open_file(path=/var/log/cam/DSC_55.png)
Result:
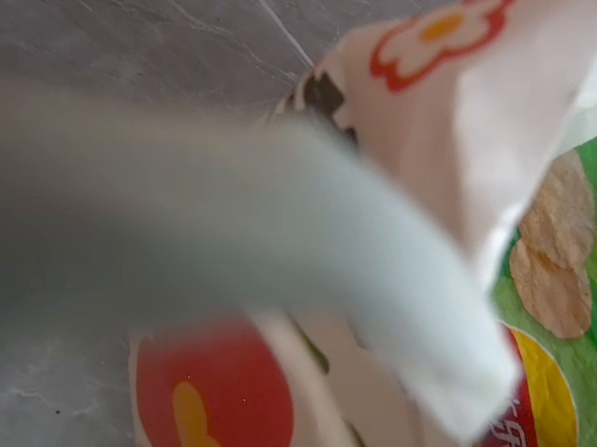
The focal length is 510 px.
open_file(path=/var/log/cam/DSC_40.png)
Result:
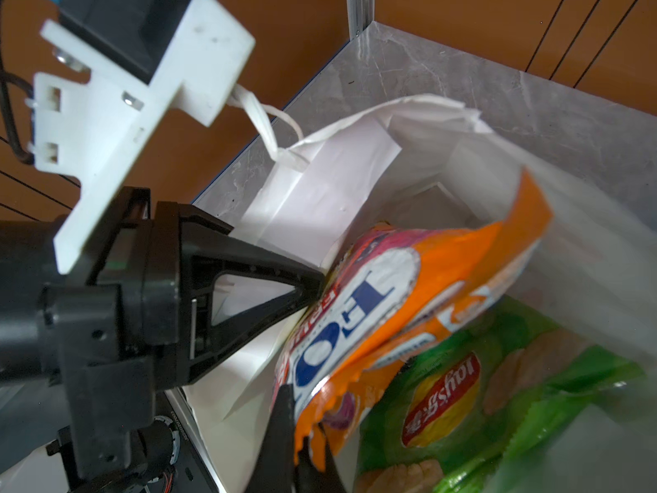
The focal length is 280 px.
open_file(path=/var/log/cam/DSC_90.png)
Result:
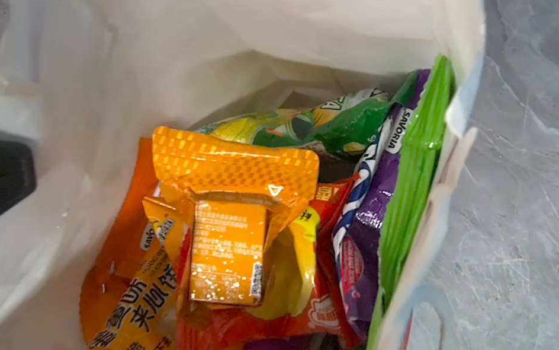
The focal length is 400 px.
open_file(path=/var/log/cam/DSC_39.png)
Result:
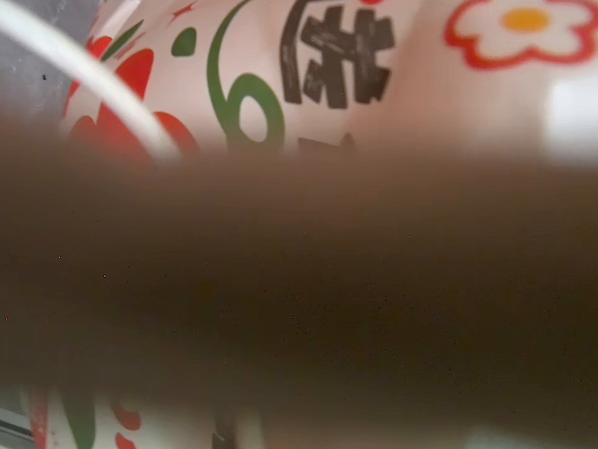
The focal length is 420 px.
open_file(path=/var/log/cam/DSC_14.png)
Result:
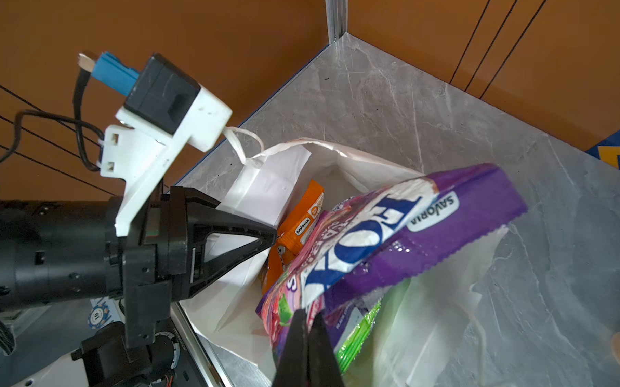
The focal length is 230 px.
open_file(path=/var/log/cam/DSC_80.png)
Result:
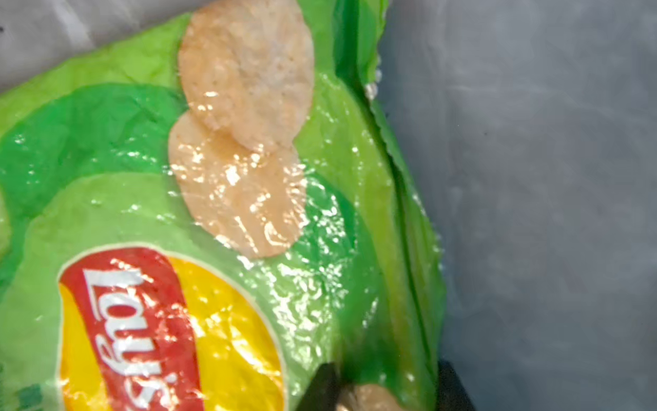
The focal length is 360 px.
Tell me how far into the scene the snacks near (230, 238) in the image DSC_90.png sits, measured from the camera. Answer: 180 millimetres
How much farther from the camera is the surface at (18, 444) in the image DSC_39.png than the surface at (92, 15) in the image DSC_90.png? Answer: 174 millimetres
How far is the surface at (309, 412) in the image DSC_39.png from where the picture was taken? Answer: 61 millimetres
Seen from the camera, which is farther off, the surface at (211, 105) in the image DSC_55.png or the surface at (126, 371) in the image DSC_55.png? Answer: the surface at (211, 105) in the image DSC_55.png
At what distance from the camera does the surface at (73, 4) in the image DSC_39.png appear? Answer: 308 millimetres
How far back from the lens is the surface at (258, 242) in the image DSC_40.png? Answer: 130 millimetres
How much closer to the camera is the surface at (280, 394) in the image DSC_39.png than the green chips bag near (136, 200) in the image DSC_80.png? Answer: 35 millimetres
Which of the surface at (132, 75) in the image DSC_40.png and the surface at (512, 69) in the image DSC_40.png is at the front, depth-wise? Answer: the surface at (132, 75) in the image DSC_40.png
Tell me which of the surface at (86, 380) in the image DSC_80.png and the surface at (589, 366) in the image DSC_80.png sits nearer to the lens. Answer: the surface at (589, 366) in the image DSC_80.png
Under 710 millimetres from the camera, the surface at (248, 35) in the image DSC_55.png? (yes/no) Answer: yes
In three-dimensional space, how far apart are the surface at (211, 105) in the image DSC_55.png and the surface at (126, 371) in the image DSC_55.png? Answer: 174 millimetres
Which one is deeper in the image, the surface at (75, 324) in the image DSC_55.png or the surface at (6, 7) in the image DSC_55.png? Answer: the surface at (6, 7) in the image DSC_55.png
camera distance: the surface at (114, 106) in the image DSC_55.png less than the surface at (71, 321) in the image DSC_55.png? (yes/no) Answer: no
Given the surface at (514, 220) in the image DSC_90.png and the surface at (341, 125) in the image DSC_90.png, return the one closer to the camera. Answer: the surface at (341, 125) in the image DSC_90.png
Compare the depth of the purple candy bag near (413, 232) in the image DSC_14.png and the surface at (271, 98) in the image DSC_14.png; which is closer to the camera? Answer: the purple candy bag near (413, 232) in the image DSC_14.png
